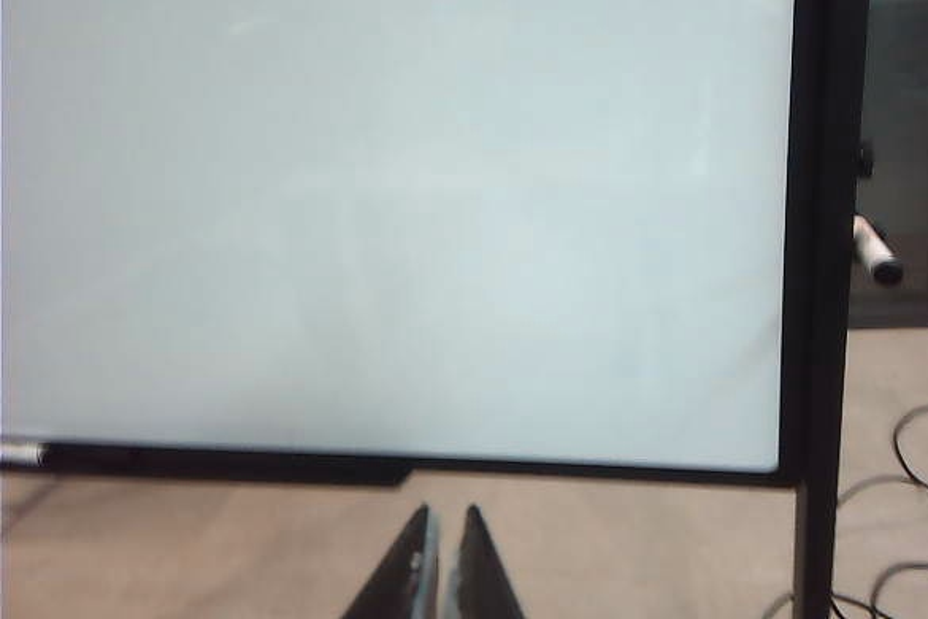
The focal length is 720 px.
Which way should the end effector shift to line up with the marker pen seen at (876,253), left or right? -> Right.
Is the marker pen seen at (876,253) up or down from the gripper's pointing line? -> Down.
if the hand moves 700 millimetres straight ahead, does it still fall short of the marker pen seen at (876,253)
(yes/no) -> No.
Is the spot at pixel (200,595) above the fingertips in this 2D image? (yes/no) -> No.
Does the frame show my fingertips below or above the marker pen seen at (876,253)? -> Below.
